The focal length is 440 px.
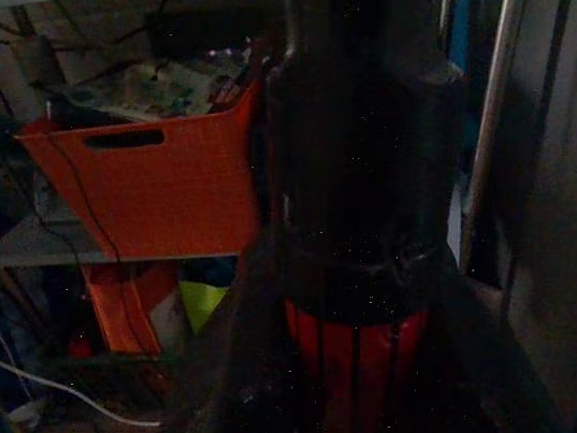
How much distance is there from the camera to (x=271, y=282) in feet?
0.224

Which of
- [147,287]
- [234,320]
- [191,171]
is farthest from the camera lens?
[147,287]

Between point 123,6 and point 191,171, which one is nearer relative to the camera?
point 191,171

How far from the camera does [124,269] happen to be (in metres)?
0.683

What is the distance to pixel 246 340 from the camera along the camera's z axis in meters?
0.059

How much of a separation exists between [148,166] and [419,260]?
0.493m

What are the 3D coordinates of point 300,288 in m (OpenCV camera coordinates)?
(0.002, 0.010, 0.060)

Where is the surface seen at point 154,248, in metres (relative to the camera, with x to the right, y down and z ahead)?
(-0.182, 0.044, 0.602)

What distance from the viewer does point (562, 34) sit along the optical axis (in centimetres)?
41.0

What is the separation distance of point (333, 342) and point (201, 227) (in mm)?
518

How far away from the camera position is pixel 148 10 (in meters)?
0.769

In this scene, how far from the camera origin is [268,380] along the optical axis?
5.5 centimetres

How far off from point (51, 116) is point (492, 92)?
1.713 ft

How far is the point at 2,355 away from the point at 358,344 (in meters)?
0.941

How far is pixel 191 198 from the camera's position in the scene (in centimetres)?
53.5

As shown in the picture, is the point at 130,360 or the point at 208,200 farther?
the point at 130,360

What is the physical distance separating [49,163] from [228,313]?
542 millimetres

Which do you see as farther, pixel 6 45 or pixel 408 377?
pixel 6 45

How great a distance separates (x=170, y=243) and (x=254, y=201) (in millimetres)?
136

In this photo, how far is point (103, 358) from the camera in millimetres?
756

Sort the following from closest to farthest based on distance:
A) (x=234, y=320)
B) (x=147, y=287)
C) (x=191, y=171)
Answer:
(x=234, y=320)
(x=191, y=171)
(x=147, y=287)

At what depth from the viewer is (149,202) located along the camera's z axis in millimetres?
545

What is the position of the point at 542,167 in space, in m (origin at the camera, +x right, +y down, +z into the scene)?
(0.287, -0.056, 0.481)
